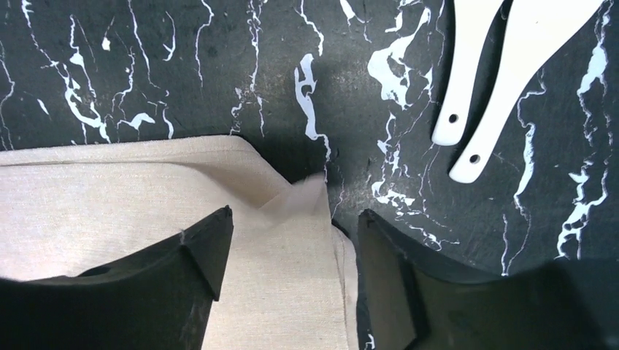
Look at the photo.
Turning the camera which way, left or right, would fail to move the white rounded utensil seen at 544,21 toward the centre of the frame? Left
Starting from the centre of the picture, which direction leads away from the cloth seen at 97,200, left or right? Right
